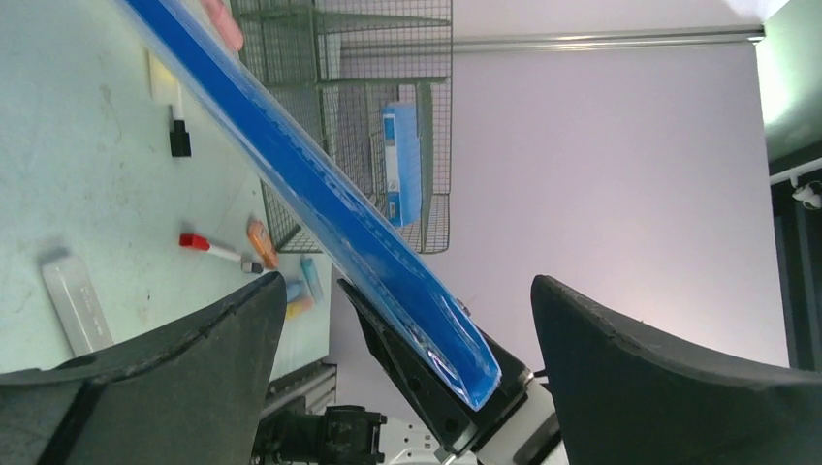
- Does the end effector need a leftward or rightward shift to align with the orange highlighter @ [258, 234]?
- left
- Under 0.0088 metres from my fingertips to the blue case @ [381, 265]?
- no
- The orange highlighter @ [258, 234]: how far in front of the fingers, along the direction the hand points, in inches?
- about 9.8 inches
